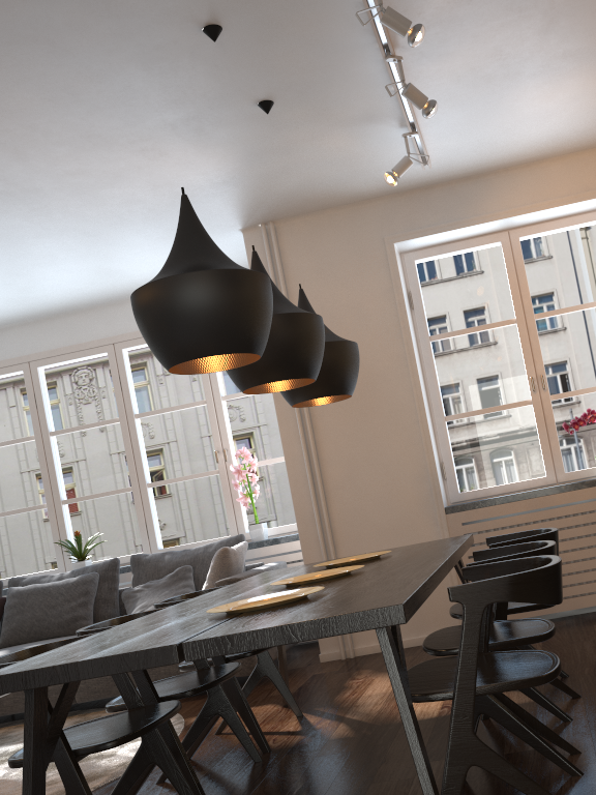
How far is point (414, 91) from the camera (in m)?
3.86
